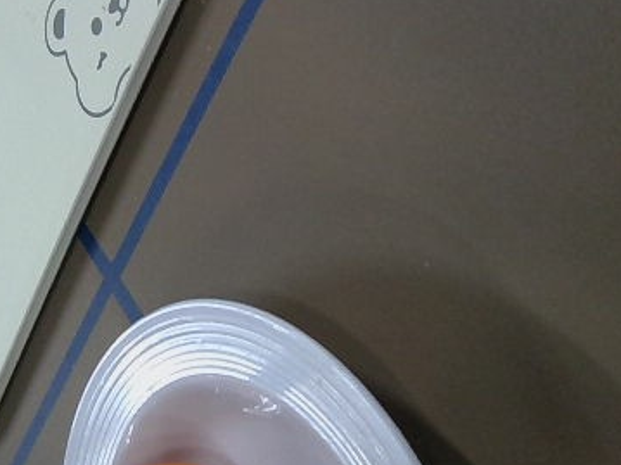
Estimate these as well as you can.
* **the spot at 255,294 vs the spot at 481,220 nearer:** the spot at 481,220
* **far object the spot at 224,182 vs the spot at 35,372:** the spot at 35,372
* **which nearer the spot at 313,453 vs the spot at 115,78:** the spot at 313,453
